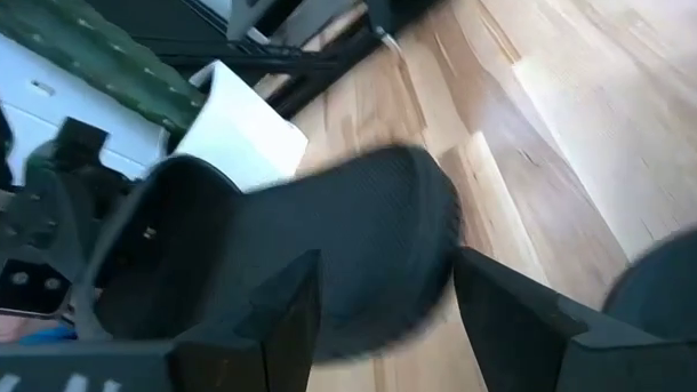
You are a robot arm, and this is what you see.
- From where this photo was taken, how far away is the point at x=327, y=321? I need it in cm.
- around 11.4 cm
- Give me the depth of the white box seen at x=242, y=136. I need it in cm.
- around 43.0 cm
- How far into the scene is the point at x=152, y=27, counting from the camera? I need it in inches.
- around 110.3 in
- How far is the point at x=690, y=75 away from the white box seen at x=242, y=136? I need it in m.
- around 0.394 m
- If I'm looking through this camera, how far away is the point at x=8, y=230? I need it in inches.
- around 7.3 in
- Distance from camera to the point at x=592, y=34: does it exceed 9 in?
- yep
